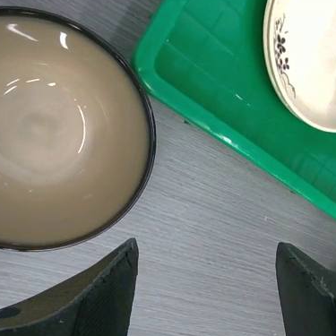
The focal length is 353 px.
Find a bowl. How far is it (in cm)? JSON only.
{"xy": [30, 132], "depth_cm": 23.3}
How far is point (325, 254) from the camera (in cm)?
39.2
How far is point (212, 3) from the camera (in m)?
0.259
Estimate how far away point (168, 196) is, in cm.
29.1
